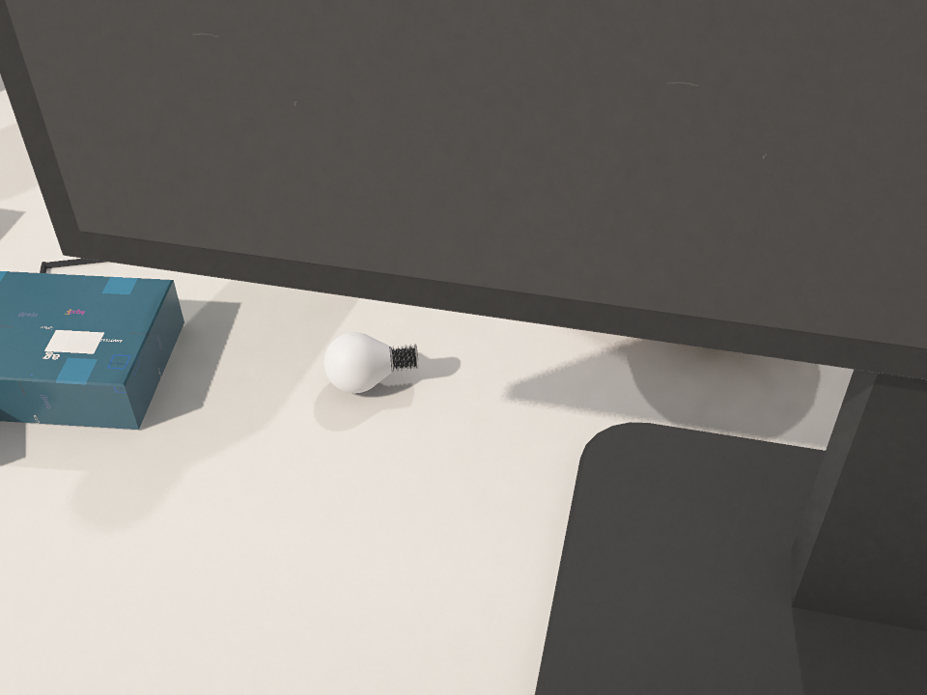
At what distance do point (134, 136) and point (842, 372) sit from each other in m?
0.326

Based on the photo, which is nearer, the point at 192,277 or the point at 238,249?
the point at 238,249

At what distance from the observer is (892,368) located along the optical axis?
0.898ft

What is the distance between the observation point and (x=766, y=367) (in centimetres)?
47.0

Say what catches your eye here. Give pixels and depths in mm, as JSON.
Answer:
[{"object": "bulb", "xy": [364, 361], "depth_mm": 443}]

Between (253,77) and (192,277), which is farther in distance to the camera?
(192,277)

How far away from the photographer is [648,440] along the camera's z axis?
0.425m

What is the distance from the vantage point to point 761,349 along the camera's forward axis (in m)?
0.280

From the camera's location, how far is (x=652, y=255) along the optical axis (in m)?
0.266

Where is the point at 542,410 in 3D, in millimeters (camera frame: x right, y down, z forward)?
(34, 27, 451)

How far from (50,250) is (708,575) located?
0.365 m

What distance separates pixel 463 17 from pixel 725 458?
0.797 ft

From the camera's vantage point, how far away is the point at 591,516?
0.397 metres

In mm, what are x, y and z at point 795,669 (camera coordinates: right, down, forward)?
(111, 108, 350)

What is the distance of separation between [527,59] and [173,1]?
86mm

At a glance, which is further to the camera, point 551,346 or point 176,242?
point 551,346

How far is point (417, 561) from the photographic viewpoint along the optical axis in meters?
0.395

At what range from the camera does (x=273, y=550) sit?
1.310ft
